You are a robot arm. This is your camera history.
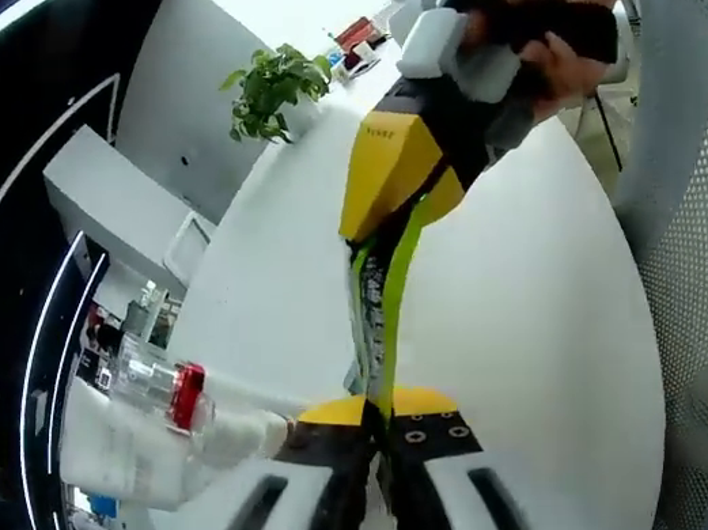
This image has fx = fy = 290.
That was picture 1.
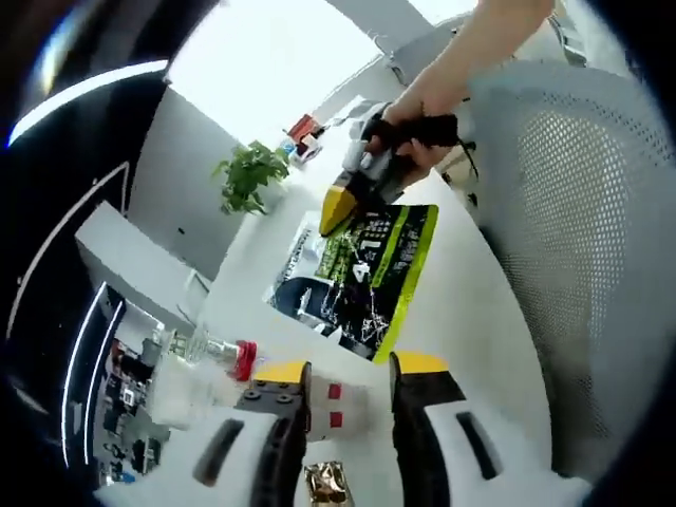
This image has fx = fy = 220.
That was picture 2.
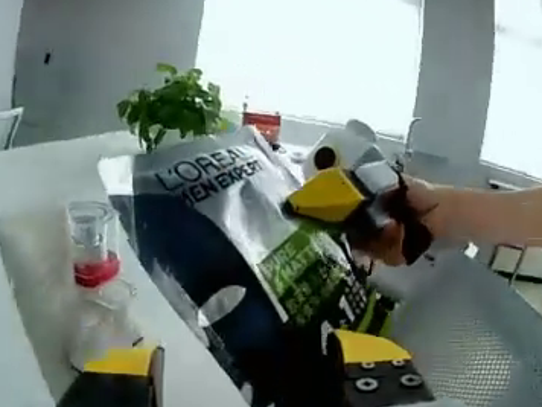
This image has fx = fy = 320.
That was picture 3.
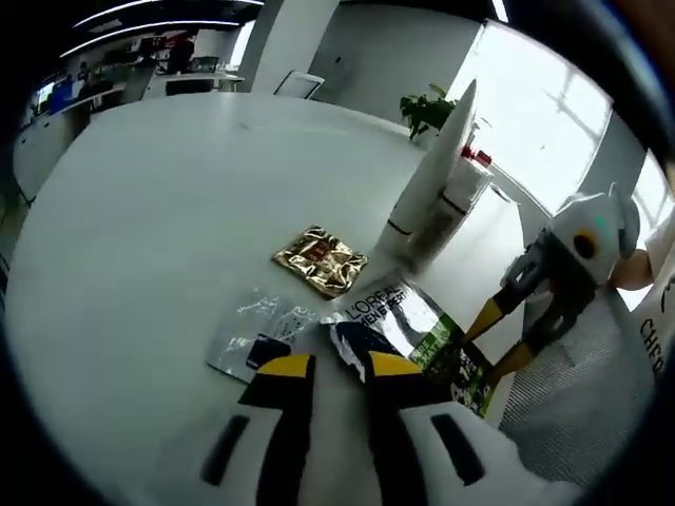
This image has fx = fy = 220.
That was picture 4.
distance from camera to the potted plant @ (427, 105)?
about 80.4cm
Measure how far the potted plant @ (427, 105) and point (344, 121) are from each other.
about 43.9cm
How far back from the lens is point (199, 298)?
about 12.2cm
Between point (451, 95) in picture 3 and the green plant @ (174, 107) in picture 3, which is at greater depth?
point (451, 95) in picture 3
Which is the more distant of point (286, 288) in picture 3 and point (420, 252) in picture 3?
point (420, 252) in picture 3
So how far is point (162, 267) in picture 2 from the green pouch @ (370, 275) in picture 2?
about 308.5cm
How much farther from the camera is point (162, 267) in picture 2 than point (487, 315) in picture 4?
200.9cm
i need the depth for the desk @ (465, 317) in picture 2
about 17.9cm
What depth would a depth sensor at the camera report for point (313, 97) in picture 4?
about 286.1cm
